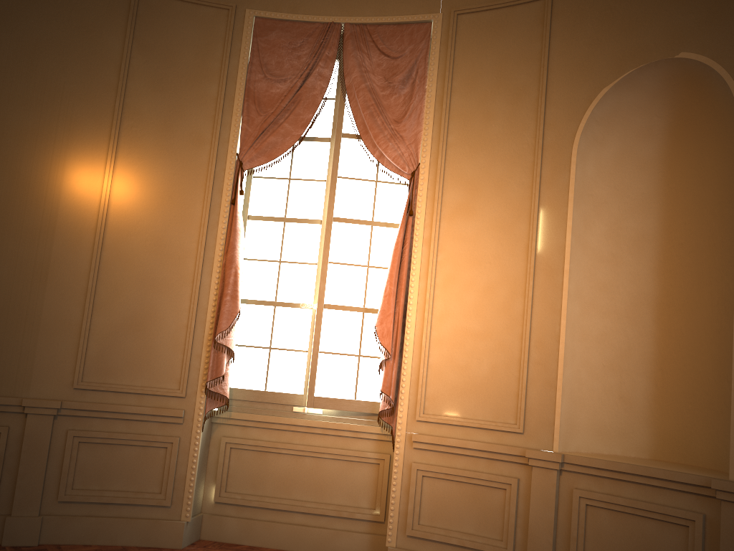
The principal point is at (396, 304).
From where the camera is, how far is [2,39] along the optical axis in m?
4.08

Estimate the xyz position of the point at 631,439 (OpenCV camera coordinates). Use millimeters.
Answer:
(1401, 802, 3792)

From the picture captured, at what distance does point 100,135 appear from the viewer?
4293mm

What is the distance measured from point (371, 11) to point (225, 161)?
4.95ft

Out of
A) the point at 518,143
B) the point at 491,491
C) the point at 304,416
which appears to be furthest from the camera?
the point at 304,416

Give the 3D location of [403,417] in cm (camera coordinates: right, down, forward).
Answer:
(5, 72, 410)

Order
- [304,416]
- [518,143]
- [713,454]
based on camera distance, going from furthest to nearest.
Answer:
[304,416], [518,143], [713,454]

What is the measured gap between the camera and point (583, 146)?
3.89 metres

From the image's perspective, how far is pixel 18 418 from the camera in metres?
3.99

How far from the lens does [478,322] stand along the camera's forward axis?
13.2ft

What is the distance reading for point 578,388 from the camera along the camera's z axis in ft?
12.4

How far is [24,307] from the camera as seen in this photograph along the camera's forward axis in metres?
4.04

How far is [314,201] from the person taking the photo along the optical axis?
15.3 feet

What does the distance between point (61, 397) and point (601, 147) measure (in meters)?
3.78

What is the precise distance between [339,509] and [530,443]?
4.71 feet

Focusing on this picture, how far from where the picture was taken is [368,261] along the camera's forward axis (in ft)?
14.7

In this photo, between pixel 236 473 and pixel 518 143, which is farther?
pixel 236 473

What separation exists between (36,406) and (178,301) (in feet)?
3.49

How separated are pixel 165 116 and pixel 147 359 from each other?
5.53 feet

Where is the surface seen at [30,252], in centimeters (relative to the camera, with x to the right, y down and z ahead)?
(-235, -34, 408)

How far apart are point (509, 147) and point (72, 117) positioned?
290cm

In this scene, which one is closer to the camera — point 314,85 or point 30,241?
point 30,241

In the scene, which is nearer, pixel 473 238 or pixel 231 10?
pixel 473 238
